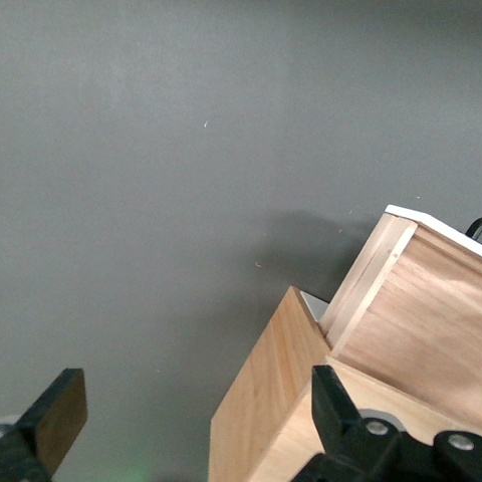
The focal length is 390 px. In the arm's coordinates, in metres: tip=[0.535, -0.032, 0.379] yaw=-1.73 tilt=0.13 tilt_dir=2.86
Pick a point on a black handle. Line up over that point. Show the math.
Black handle: pixel (481, 223)
Spot straight below the gripper: (221, 230)
Gap right in the image ≈ 0.264 m
Gap up in the image ≈ 0.030 m
Image right, in the arm's axes = (cos(yaw), sin(yaw)) = (cos(-1.73), sin(-1.73)) = (-0.159, -0.987)
Image up, in the arm's axes = (-sin(yaw), cos(yaw)) = (0.987, -0.159)
Move = gap right × image right + gap up × image up = 0.264 × (-0.159, -0.987) + 0.030 × (0.987, -0.159) = (-0.012, -0.265) m
Goal = tip + move = (0.535, -0.032) + (-0.012, -0.265) = (0.523, -0.297) m
Length of the move = √((-0.012)² + (-0.265)²) = 0.265 m
Lined up already (within 0.02 m)? 0.265 ≥ 0.02, so no
